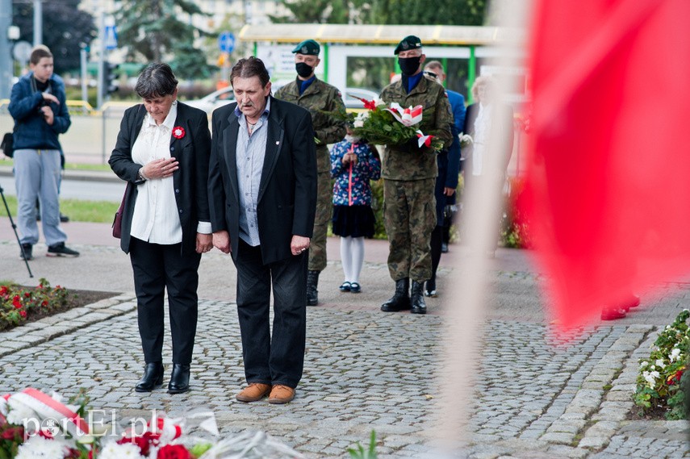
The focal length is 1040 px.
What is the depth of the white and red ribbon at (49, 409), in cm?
388.7
